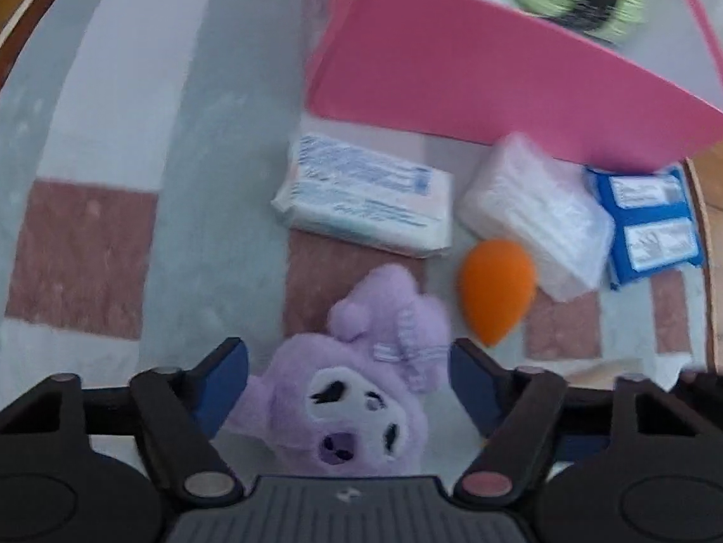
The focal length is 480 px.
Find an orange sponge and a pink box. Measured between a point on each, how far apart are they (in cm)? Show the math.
Orange sponge: pixel (496, 290), depth ~ 21.9 cm
Pink box: pixel (467, 87), depth ~ 21.7 cm
Difference in the image plane ~ 9.9 cm
Depth difference = 21.9 - 21.7 = 0.2 cm
Total distance = sqrt(difference in the image plane**2 + depth difference**2) = sqrt(9.9**2 + 0.2**2) = 9.9 cm
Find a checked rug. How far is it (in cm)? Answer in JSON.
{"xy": [87, 239], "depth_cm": 19.2}
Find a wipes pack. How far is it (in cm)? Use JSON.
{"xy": [366, 191], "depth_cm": 21.9}
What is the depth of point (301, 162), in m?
0.212
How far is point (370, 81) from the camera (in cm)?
21.3
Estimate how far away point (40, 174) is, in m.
0.192
